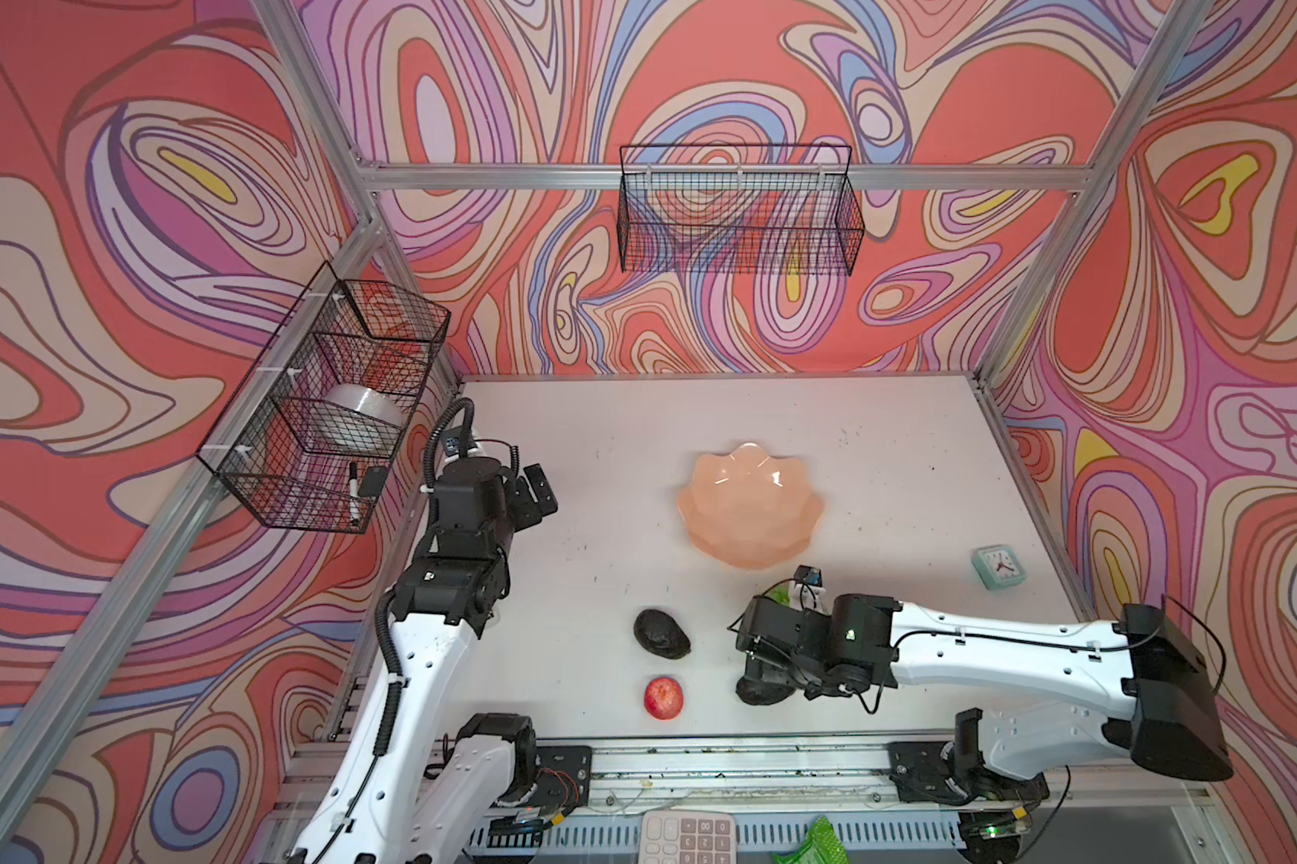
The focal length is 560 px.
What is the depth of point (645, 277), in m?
1.094
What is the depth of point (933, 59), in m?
0.825
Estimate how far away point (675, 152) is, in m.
0.917
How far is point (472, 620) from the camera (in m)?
0.509
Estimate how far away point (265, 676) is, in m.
0.726
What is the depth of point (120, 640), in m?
0.514
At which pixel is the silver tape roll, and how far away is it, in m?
(368, 401), 0.752 m
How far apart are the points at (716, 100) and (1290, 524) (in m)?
0.917
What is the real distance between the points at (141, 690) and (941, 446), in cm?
122.1
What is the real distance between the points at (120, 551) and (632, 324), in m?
0.831
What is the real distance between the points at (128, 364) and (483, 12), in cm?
61.7
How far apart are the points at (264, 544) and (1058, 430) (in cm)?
128.1
